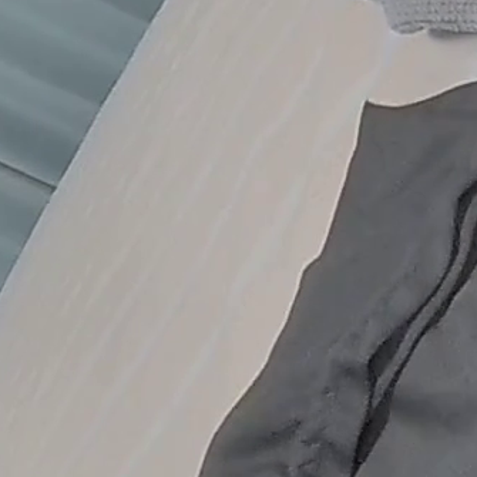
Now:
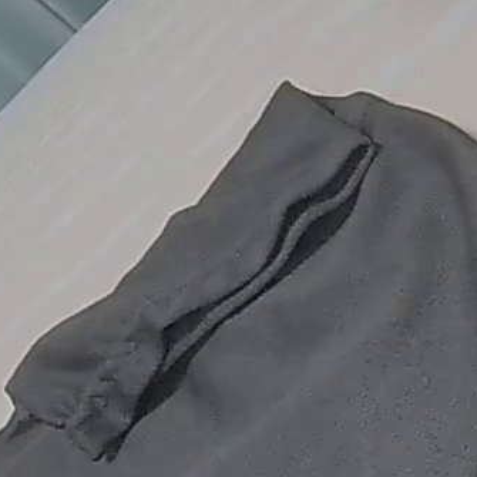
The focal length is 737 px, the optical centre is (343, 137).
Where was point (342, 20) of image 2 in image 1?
[344, 118]
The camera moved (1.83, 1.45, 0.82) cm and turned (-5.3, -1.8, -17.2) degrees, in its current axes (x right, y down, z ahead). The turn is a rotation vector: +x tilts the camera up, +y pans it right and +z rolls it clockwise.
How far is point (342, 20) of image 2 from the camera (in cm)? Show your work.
In image 1: (344, 118)
Lens distortion: small
With the camera's turn undone = (344, 118) rotated by (5.3, 1.8, 17.2) degrees = (383, 55)
Disparity in x = 383 - 342 = 41 px
Pixels from centre = 383 - 343 = 40 px
Depth = (focal length * move right - pixels from centre * move ahead) / disparity = (737 * 1.83 - 40 * 0.82) / 41 = (1348.71 - 32.8) / 41 = 1315.91 / 41 = 32.1 cm
